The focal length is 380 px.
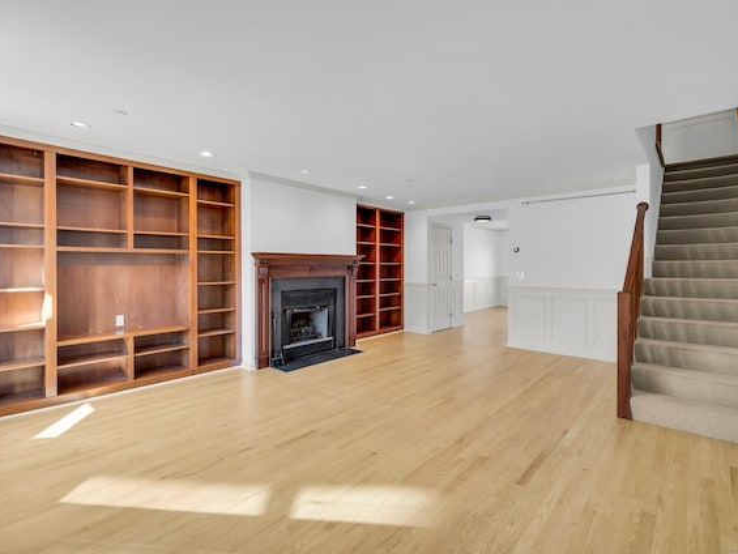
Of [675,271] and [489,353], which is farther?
[489,353]

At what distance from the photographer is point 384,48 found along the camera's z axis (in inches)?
78.7

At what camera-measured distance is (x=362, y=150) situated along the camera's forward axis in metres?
3.79

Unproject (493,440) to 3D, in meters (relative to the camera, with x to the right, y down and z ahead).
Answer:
(0.92, 1.21, 2.78)

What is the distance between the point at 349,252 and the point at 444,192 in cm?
176

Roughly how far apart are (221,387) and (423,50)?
3.69 meters

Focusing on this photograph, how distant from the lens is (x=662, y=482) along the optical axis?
2.23 m

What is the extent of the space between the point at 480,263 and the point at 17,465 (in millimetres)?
10285

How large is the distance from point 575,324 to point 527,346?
789mm

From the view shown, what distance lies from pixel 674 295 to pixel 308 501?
4136 millimetres

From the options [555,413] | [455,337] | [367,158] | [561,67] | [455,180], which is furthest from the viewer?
[455,337]

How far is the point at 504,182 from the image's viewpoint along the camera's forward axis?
200 inches

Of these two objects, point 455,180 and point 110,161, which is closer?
point 110,161

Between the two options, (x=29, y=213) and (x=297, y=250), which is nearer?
(x=29, y=213)

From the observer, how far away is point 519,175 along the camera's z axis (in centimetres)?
471

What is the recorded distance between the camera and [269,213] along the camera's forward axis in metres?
4.94

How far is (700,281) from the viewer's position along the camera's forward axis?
12.4 ft

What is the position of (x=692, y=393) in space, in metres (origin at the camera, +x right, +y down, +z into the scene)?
(2.64, 0.95, 3.04)

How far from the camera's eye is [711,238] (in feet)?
14.1

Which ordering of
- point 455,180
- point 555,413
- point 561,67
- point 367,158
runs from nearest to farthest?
point 561,67, point 555,413, point 367,158, point 455,180

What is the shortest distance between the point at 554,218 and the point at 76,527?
5.98 meters

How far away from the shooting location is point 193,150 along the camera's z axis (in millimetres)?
3827

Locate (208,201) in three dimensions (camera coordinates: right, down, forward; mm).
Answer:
(-1942, -911, 4592)
